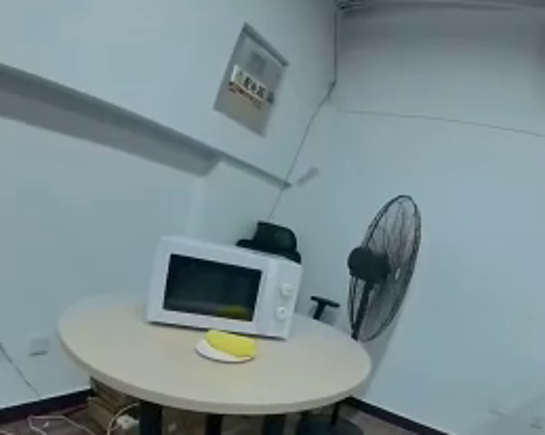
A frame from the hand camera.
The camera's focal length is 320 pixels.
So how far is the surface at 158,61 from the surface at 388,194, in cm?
154.8 cm
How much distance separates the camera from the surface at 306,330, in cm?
118.2 cm
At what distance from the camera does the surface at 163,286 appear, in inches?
37.4 in
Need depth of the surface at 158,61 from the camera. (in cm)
159.8 cm
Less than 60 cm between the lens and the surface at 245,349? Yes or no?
no
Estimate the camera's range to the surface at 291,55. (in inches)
89.7 in
